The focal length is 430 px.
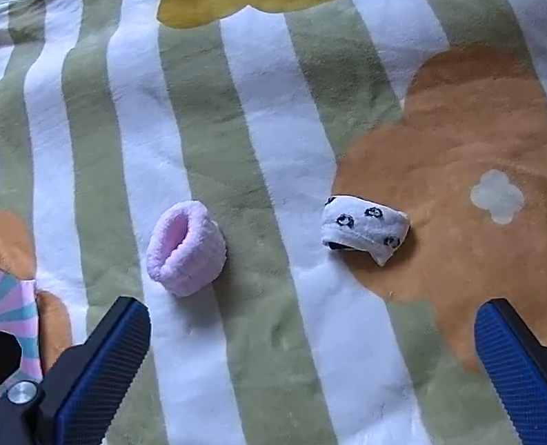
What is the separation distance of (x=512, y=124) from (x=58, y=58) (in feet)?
1.73

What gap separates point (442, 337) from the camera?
291 mm

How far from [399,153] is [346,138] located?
49mm

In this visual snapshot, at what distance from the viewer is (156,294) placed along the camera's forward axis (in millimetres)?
375

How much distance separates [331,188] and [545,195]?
18.7 centimetres

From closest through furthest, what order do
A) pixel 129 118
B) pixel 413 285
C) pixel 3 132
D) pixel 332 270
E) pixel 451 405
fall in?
pixel 451 405 < pixel 413 285 < pixel 332 270 < pixel 129 118 < pixel 3 132

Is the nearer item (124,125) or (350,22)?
(350,22)

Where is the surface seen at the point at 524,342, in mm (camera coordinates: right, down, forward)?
(60, 31, 87)

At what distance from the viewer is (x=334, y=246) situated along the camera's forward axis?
1.107 feet

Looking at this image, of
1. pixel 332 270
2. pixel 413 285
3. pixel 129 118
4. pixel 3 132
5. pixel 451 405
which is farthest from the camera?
pixel 3 132

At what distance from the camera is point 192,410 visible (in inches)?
13.00

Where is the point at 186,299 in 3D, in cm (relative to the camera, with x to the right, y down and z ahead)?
(-7.8, 6.9, 36.7)

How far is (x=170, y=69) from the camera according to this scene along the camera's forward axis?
41.2cm

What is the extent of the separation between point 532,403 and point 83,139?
0.48m

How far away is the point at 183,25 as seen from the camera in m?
0.42

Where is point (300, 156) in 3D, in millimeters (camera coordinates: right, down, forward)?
(24, -58, 373)

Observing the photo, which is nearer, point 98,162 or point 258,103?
point 258,103

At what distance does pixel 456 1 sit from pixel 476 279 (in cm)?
25.1

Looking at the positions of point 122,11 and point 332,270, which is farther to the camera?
point 122,11

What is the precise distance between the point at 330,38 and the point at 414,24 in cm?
8.0

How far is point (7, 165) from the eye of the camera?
1.538 ft

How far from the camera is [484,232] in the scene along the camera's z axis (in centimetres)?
30.5

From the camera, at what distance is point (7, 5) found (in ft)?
1.75
